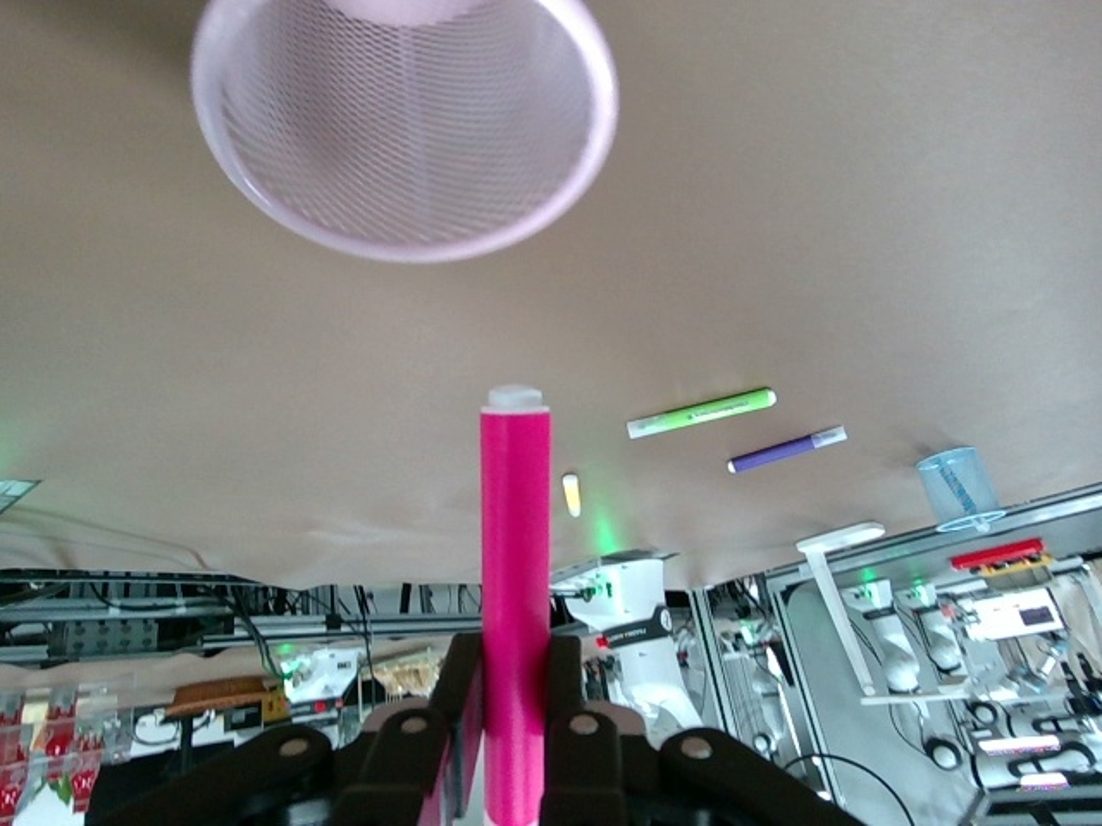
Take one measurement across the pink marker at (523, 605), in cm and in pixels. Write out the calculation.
True size ≈ 1.5 cm
Endpoints: (482, 605), (548, 605)
Size in pixels = 548 − 482 = 66 px
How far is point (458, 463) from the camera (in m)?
0.619
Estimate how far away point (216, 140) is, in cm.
14.3
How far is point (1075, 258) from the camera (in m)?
0.462
